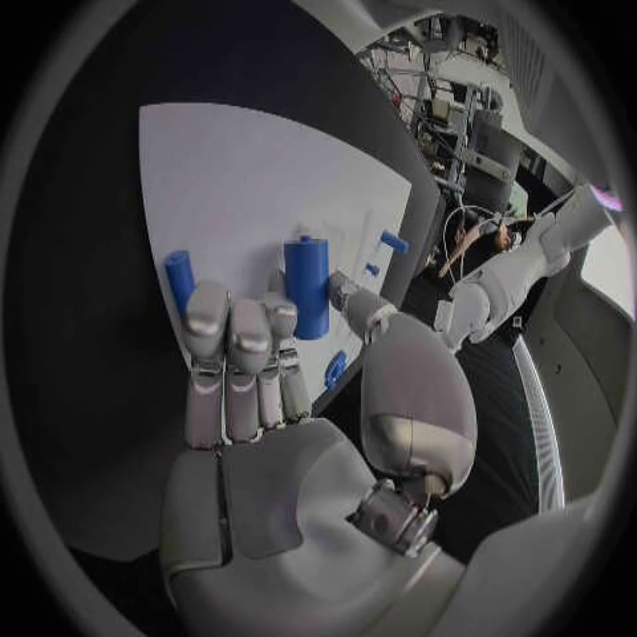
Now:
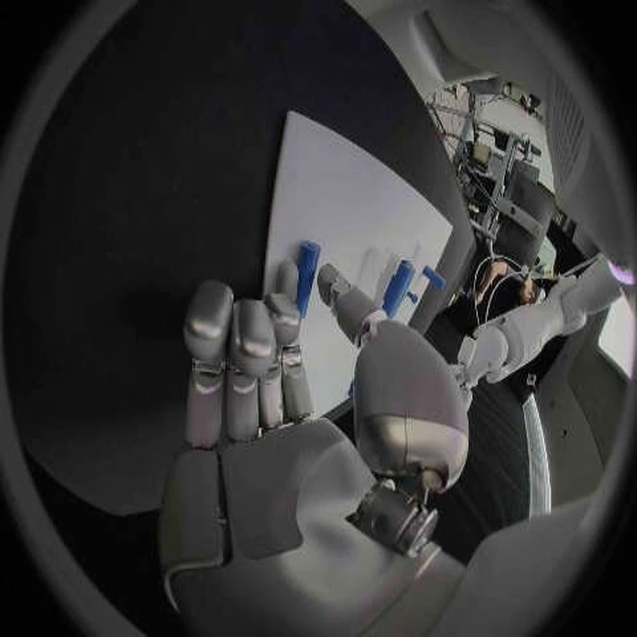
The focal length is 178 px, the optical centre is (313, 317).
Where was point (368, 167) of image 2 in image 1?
[265, 132]
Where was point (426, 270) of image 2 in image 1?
[385, 237]
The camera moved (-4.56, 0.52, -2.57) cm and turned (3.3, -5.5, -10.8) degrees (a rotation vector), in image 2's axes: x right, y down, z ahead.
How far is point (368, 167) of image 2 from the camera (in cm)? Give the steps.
Match in image 1: (265, 132)
Lens distortion: too large to triangulate
Estimated depth ≈ 11.4 cm
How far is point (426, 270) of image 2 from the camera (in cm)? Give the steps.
Match in image 1: (385, 237)
Lens distortion: too large to triangulate
Estimated depth ≈ 25.7 cm
